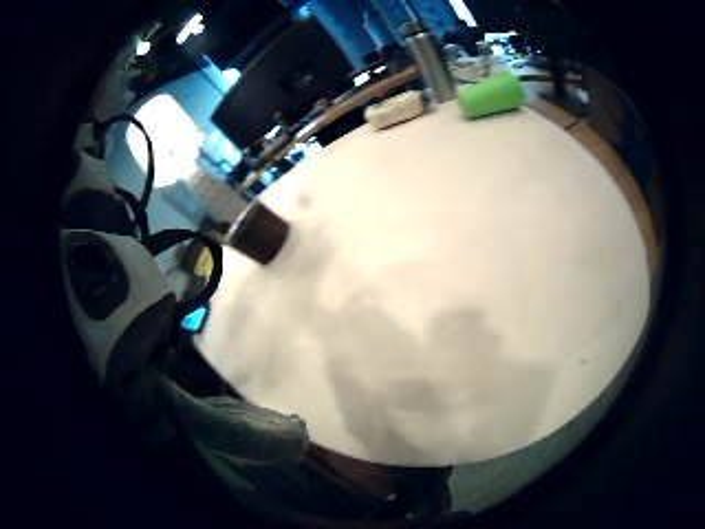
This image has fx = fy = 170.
What distance is the surface at (344, 298) from the camera at? Tell me briefly.

Around 19.3cm.

camera to the surface at (384, 307) distance pls
Tell me briefly.

16.3cm from the camera.

Quick one: depth of the surface at (322, 373)? Tell me briefly.

15.3cm, roughly.

How do the surface at (408, 95) and the surface at (492, 177) compare, which is closer to the camera? Tell me briefly.

Looks like the surface at (492, 177).

Give the 3D distance separating the surface at (492, 177) and the surface at (322, 373). Tell me briefly.

roughly 30.1cm

Estimate the camera's range to the surface at (265, 250). Answer in a sentence.

Its depth is about 32.7cm.

